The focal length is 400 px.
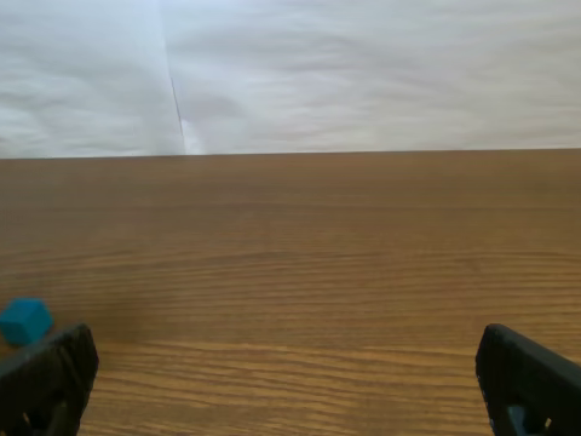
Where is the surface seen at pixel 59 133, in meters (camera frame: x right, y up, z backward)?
(-0.386, 0.141, -0.656)

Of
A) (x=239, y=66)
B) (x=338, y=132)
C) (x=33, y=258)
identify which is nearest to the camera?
(x=33, y=258)

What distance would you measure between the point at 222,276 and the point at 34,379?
314mm

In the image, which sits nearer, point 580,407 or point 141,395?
point 580,407

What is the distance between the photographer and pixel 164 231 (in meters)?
0.46

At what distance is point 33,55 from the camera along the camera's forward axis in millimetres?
587

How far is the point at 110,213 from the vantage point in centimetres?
50.7

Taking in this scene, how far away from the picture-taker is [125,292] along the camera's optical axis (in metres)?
0.38

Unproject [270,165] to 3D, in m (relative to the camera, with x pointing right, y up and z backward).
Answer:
(-0.031, 0.080, -0.605)

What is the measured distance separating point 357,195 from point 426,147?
0.18 meters

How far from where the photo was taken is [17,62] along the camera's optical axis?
1.951 feet

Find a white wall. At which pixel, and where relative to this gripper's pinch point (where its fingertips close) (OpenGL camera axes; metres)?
[408, 73], offset (0.166, 0.234, -0.458)

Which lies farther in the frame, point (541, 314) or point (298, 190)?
point (298, 190)

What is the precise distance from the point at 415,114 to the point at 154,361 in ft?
1.59

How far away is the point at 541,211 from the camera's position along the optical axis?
1.502 ft

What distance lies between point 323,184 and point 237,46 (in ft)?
0.75

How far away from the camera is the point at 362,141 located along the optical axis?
61.8 centimetres

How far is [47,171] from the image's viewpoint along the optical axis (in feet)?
2.07
